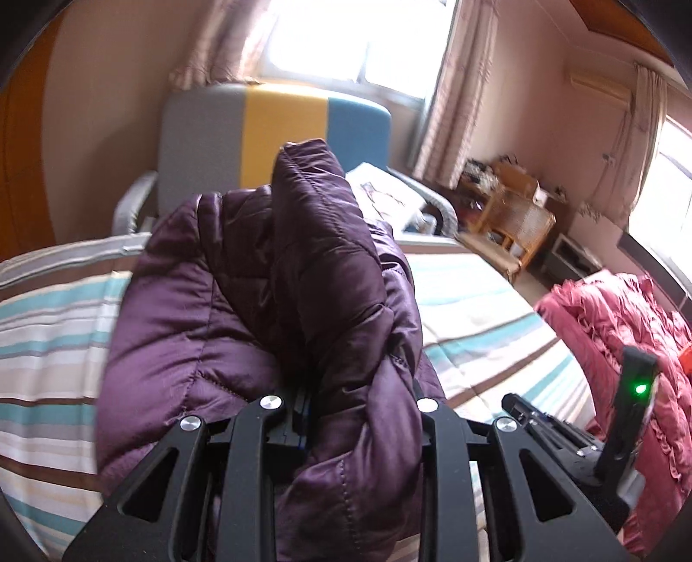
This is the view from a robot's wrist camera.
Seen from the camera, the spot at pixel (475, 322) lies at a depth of 39.2 cm.
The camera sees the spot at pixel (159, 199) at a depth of 84.7 cm.
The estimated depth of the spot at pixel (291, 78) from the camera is 106.9 cm.
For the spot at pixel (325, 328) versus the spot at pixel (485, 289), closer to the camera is the spot at pixel (325, 328).
